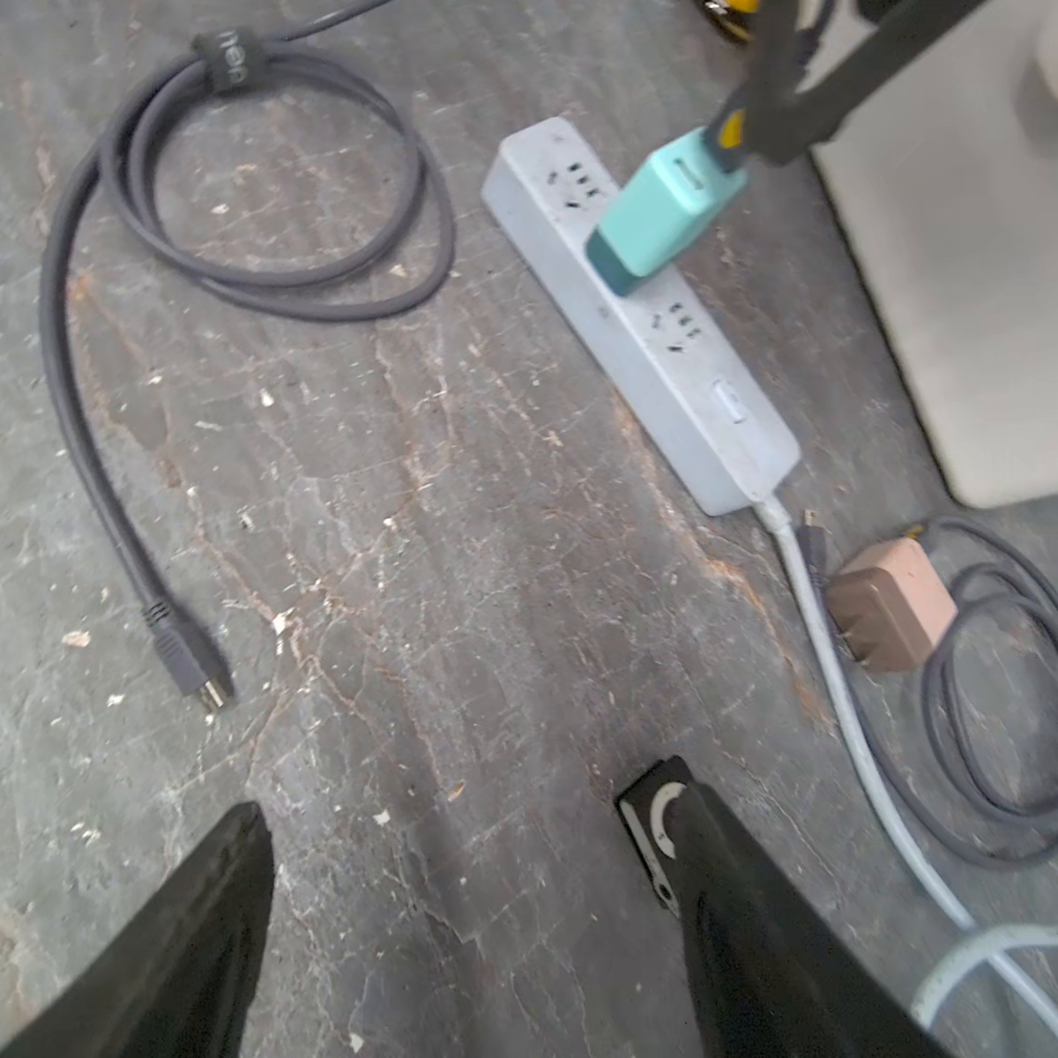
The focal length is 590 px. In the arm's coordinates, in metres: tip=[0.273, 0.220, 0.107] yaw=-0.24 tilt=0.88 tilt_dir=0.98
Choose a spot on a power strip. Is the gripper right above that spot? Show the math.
Power strip: at (658, 343)
Going straight down, the gripper lands at: (340, 796)
Gap right in the image ≈ 0.111 m
Gap up in the image ≈ 0.158 m
Image right, in the arm's axes = (cos(yaw), sin(yaw)) = (cos(-0.24), sin(-0.24)) = (0.971, -0.238)
Image up, in the arm's axes = (-sin(yaw), cos(yaw)) = (0.238, 0.971)
Move = gap right × image right + gap up × image up = 0.111 × (0.971, -0.238) + 0.158 × (0.238, 0.971) = (0.145, 0.127) m
New position = tip + move = (0.273, 0.220) + (0.145, 0.127) = (0.418, 0.347) m
Distance to move = √(0.145² + 0.127²) = 0.193 m
Lined up (within 0.02 m)? 0.193 ≥ 0.02, so no
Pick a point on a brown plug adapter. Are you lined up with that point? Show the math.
Brown plug adapter: at (887, 597)
Going straight down, the gripper lands at: (340, 796)
Gap right in the image ≈ 0.223 m
Gap up in the image ≈ 0.071 m
Image right, in the arm's axes = (cos(yaw), sin(yaw)) = (cos(-0.24), sin(-0.24)) = (0.971, -0.238)
Image up, in the arm's axes = (-sin(yaw), cos(yaw)) = (0.238, 0.971)
Move = gap right × image right + gap up × image up = 0.223 × (0.971, -0.238) + 0.071 × (0.238, 0.971) = (0.233, 0.016) m
New position = tip + move = (0.273, 0.220) + (0.233, 0.016) = (0.506, 0.236) m
Distance to move = √(0.233² + 0.016²) = 0.234 m
Lined up (within 0.02 m)? 0.234 ≥ 0.02, so no
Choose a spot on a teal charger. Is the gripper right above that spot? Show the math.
Teal charger: at (681, 189)
Going straight down, the gripper lands at: (340, 796)
Gap right in the image ≈ 0.086 m
Gap up in the image ≈ 0.181 m
Image right, in the arm's axes = (cos(yaw), sin(yaw)) = (cos(-0.24), sin(-0.24)) = (0.971, -0.238)
Image up, in the arm's axes = (-sin(yaw), cos(yaw)) = (0.238, 0.971)
Move = gap right × image right + gap up × image up = 0.086 × (0.971, -0.238) + 0.181 × (0.238, 0.971) = (0.127, 0.155) m
New position = tip + move = (0.273, 0.220) + (0.127, 0.155) = (0.400, 0.375) m
Distance to move = √(0.127² + 0.155²) = 0.200 m
Lined up (within 0.02 m)? 0.200 ≥ 0.02, so no
